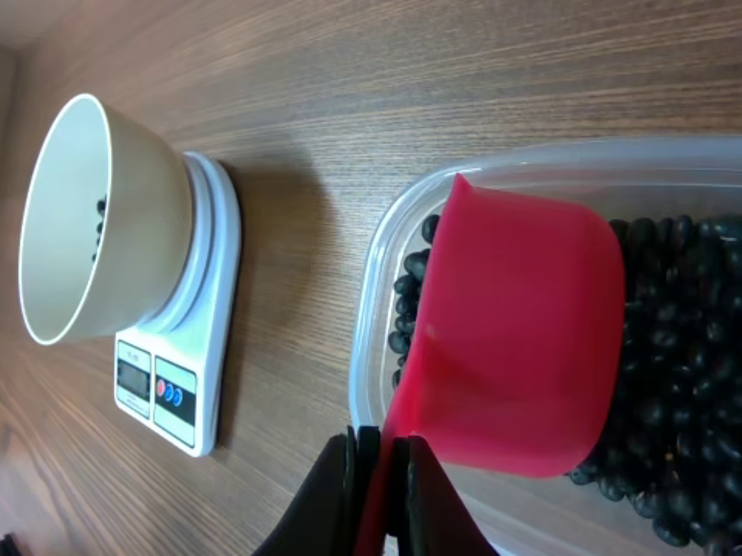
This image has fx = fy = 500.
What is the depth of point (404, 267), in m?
0.18
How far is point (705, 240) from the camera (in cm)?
14.1
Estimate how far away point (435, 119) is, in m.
0.27
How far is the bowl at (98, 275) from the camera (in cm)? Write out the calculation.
True size ≈ 13.9 cm
Edge pixels: (86, 338), (127, 117)
Size in pixels = √((127 − 86)² + (338 − 117)²) = 225 px
Distance = focal length × true size / size in pixels = 500 × 13.9 / 225 = 30.9 cm
